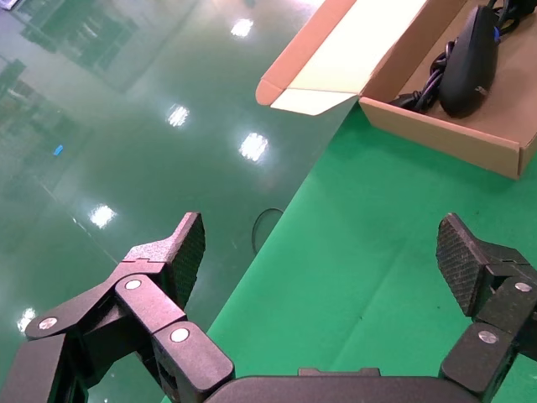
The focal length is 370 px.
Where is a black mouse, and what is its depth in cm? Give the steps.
Location: (469, 73)
Opposite edges: (450, 55), (495, 70)
Size in pixels = sqrt((495 - 450)^2 + (70 - 55)^2) = 47 px
True size ≈ 4.9 cm
Depth = focal length * true size / size in pixels = 370 * 4.9 / 47 = 38.6 cm
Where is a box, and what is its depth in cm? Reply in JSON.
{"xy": [361, 54], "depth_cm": 49.7}
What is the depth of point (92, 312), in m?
0.099
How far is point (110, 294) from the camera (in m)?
0.106
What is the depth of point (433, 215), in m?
0.377
